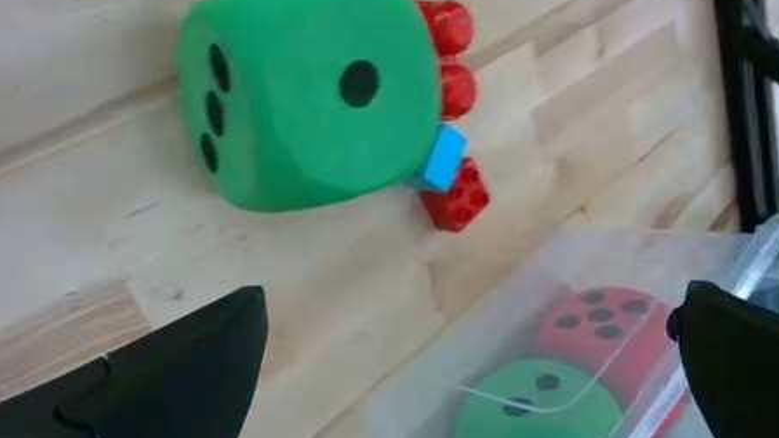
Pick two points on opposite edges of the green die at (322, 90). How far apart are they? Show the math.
Real size ~ 10.3 cm
Endpoints: (182, 110), (439, 74)
Apparent size = sqrt((439 - 182)**2 + (110 - 74)**2) = 260 px
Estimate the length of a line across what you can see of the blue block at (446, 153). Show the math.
Real size ~ 3.6 cm
Endpoints: (426, 190), (460, 131)
Apparent size = sqrt((460 - 426)**2 + (190 - 131)**2) = 68 px
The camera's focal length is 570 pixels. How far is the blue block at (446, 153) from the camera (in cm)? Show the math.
Distance = focal length * real size / apparent size = 570 * 3.6 / 68 = 30.2 cm
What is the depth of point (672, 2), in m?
0.49
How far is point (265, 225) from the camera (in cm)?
26.6
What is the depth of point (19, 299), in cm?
20.6
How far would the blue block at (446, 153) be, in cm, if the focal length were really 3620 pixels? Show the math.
Distance = focal length * real size / apparent size = 3620 * 3.6 / 68 = 191.6 cm
